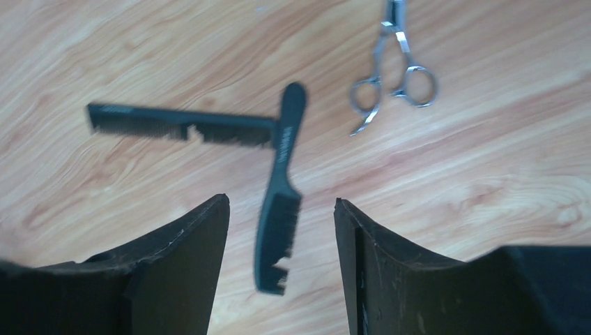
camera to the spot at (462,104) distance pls 21.2cm.
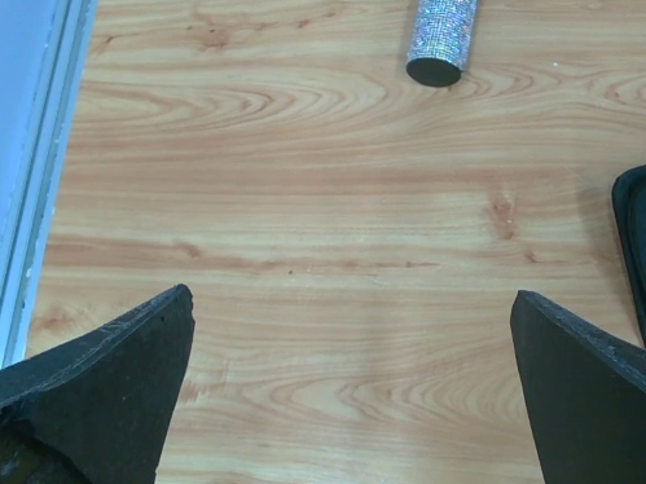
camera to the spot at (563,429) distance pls 11.0cm.
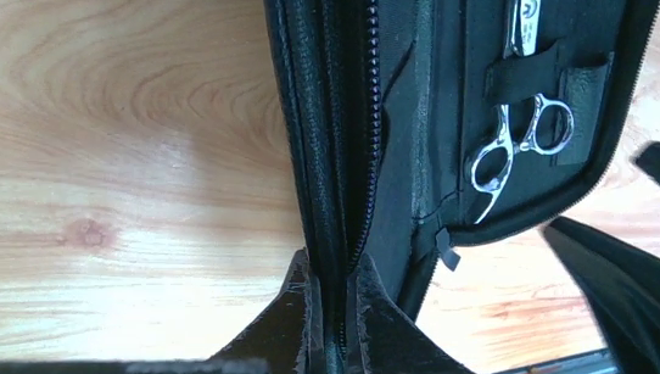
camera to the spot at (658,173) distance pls 20.3cm.
